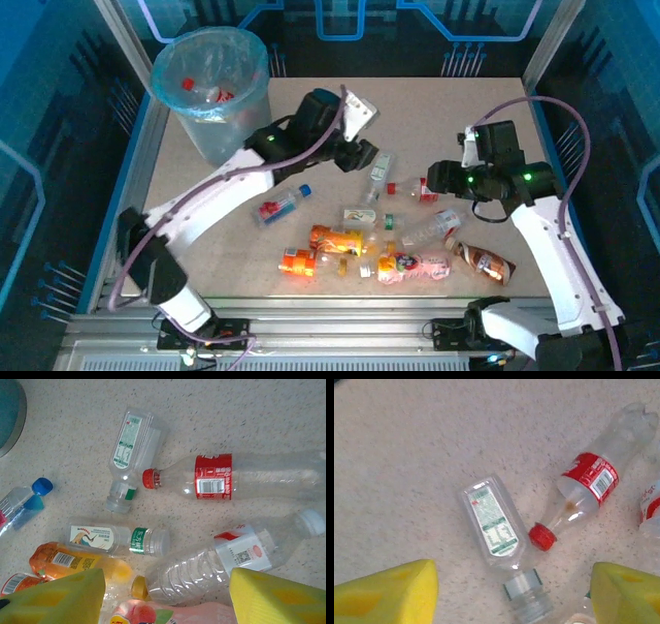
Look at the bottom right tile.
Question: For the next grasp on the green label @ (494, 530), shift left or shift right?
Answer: left

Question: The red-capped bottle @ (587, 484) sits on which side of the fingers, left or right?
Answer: right

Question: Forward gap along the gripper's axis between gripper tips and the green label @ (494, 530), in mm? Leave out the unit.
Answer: 182

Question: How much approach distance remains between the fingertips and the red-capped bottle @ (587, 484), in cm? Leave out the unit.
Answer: 22.5

